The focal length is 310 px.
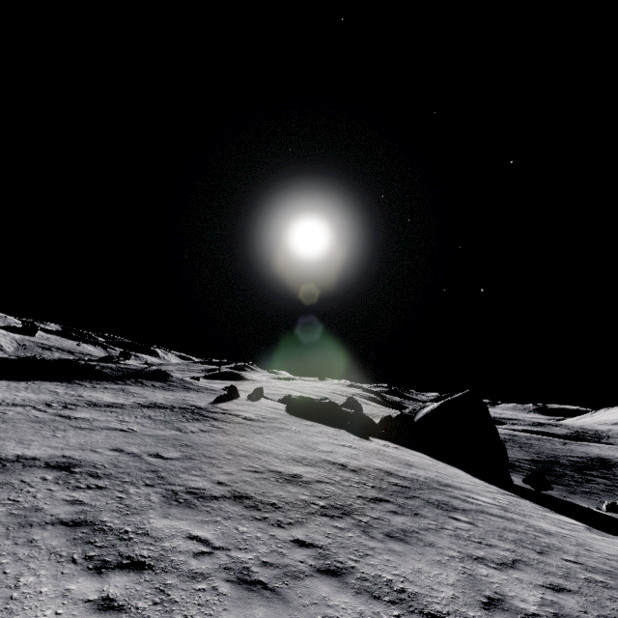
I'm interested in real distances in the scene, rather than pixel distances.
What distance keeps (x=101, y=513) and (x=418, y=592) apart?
24.3ft

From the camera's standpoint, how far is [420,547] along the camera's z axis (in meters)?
7.99

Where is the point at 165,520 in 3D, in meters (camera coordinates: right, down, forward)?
(-3.54, 5.23, 7.62)

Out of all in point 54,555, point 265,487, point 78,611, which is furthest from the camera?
point 265,487

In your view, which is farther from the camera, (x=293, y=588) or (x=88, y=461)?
(x=88, y=461)

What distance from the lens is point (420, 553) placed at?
7.70 m

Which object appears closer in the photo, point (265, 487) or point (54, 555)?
point (54, 555)

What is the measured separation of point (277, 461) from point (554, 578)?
988 centimetres

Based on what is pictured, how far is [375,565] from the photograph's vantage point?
695cm

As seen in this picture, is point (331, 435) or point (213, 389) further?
point (213, 389)

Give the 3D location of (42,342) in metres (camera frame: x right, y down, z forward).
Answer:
(-50.39, 6.31, 58.53)

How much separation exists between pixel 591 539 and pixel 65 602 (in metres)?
15.2

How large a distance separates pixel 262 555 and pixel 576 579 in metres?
7.71

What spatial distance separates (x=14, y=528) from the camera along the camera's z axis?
644cm

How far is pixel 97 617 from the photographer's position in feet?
15.1

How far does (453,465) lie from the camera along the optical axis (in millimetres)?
21594

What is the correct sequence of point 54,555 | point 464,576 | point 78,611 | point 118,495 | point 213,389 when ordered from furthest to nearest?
point 213,389 > point 118,495 > point 464,576 > point 54,555 > point 78,611

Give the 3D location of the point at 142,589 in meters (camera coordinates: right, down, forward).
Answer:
(-2.84, 4.79, 5.27)

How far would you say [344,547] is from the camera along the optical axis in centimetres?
750

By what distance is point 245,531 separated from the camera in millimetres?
7660

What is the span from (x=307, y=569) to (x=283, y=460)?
8.06m

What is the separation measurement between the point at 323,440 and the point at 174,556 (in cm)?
1439

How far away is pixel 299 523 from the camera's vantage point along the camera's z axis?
8422 millimetres
